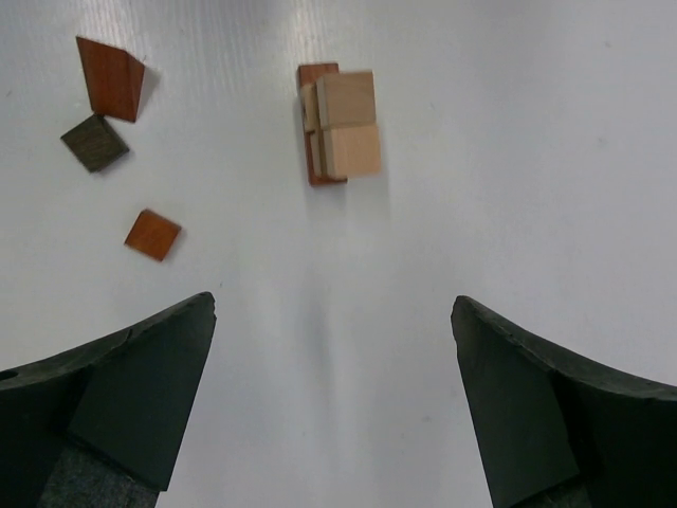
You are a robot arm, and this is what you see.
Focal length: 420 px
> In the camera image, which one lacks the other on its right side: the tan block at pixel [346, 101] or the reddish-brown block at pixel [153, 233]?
The tan block
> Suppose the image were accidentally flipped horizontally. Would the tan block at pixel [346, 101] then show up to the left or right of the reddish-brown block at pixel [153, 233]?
Left
